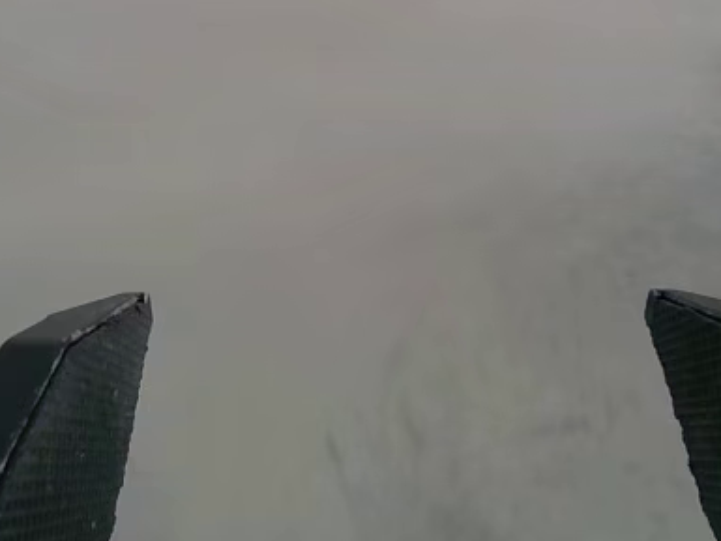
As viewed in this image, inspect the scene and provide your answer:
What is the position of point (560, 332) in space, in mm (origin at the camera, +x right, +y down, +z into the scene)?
(60, 19, 226)

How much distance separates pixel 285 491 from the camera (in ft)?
0.614

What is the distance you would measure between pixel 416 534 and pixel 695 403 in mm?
98

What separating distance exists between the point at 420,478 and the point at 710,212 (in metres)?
0.154

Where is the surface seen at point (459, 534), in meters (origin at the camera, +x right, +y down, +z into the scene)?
(0.023, 0.062, 0.176)

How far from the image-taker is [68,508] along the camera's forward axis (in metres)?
0.072

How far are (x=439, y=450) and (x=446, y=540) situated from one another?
0.086 ft

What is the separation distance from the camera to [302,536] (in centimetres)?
17.7

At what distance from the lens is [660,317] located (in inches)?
4.13

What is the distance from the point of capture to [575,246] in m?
0.258

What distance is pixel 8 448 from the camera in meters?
0.062

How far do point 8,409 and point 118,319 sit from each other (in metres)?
0.025

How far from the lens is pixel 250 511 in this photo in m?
0.182

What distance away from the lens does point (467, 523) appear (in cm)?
17.8

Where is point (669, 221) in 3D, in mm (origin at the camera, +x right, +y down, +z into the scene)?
(109, -17, 266)

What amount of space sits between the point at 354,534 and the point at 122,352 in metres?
0.105

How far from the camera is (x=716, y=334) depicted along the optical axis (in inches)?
3.51
